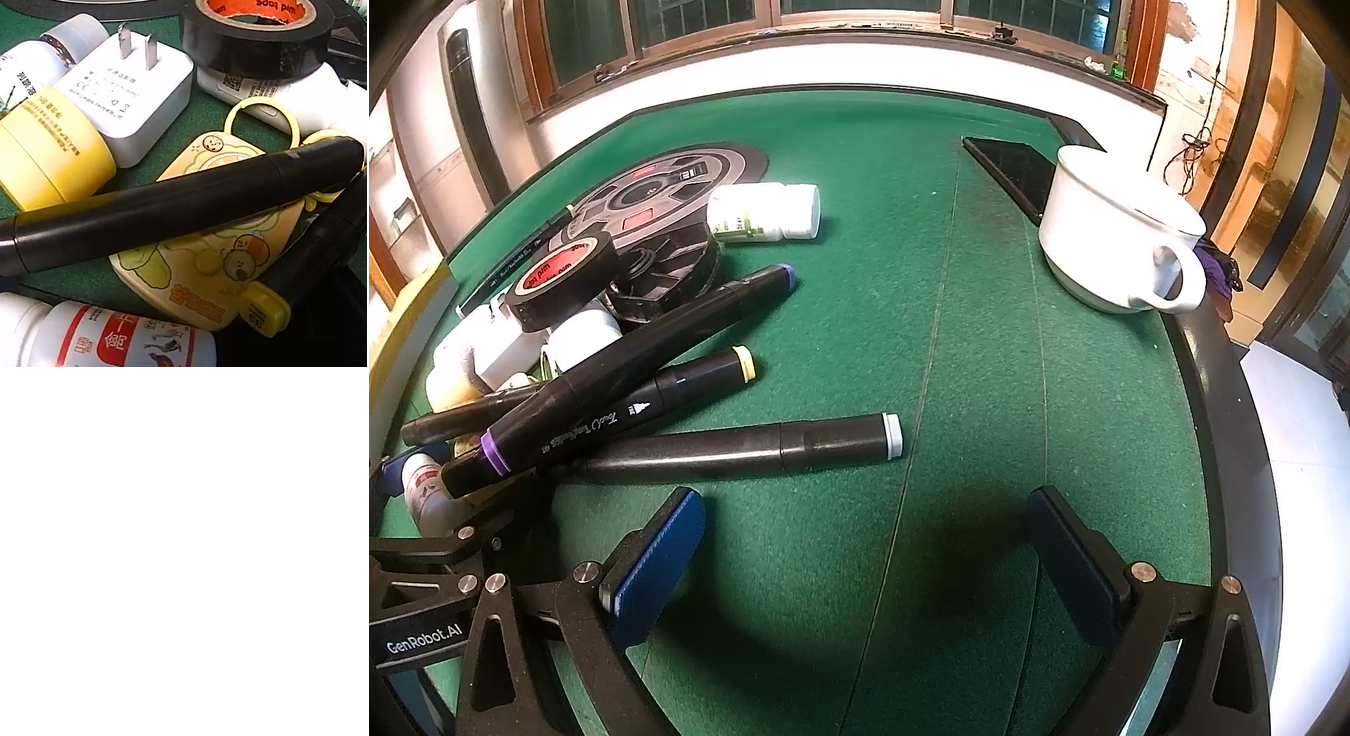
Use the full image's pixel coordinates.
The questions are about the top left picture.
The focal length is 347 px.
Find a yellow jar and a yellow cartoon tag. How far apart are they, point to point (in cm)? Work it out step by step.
Yellow jar: at (50, 156), depth ~ 10.3 cm
Yellow cartoon tag: at (224, 257), depth ~ 9.9 cm
Difference across the image ~ 6.1 cm
Depth difference = 10.3 - 9.9 = 0.4 cm
Distance = sqrt(difference across the image**2 + depth difference**2) = sqrt(6.1**2 + 0.4**2) = 6.1 cm
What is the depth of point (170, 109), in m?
0.131
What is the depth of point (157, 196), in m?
0.095
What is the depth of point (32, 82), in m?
0.122
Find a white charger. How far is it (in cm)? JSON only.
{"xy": [128, 95], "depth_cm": 12.1}
